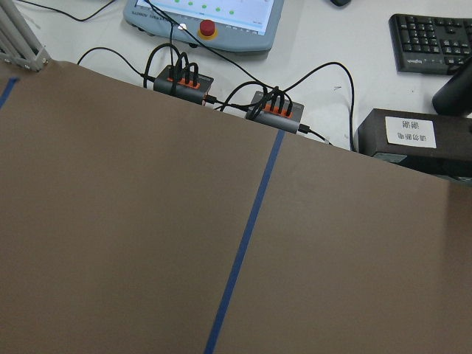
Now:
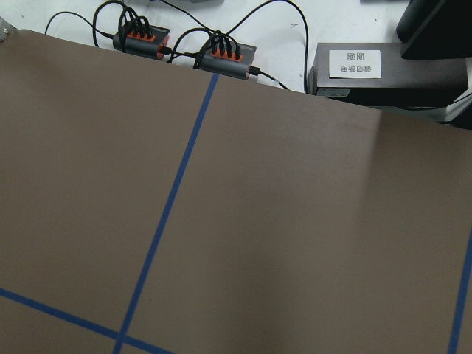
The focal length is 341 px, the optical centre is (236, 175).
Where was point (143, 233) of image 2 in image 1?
[202, 302]
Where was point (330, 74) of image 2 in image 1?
[389, 140]
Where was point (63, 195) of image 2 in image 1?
[105, 252]
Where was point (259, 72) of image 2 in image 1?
[308, 130]
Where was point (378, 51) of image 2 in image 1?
[431, 122]
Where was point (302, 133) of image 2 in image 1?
[373, 197]
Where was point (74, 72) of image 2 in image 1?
[122, 112]
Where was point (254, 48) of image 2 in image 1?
[302, 106]
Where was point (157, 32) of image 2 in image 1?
[201, 79]
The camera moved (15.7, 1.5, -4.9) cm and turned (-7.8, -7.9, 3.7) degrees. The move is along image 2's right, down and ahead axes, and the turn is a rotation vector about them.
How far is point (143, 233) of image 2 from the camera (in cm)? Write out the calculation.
Same point in image 1: (202, 302)
Lens distortion: small
With the camera's turn undone = (202, 302) rotated by (7.8, 7.9, -3.7) degrees = (256, 251)
Disparity in x = 256 - 143 = 113 px
Pixels from centre = 256 - 236 = 20 px
Depth = (focal length * move right - pixels from centre * move ahead) / disparity = (341 * 15.7 - 20 * (-4.9)) / 113 = (5353.7 - (-98)) / 113 = 5451.7 / 113 = 48.2 cm
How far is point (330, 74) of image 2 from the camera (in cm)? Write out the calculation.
Same point in image 1: (389, 140)
Lens distortion: small
With the camera's turn undone = (389, 140) rotated by (7.8, 7.9, -3.7) degrees = (450, 75)
Disparity in x = 450 - 330 = 120 px
Pixels from centre = 450 - 236 = 214 px
Depth = (focal length * move right - pixels from centre * move ahead) / disparity = (341 * 15.7 - 214 * (-4.9)) / 120 = (5353.7 - (-1048.6)) / 120 = 6402.3 / 120 = 53.4 cm
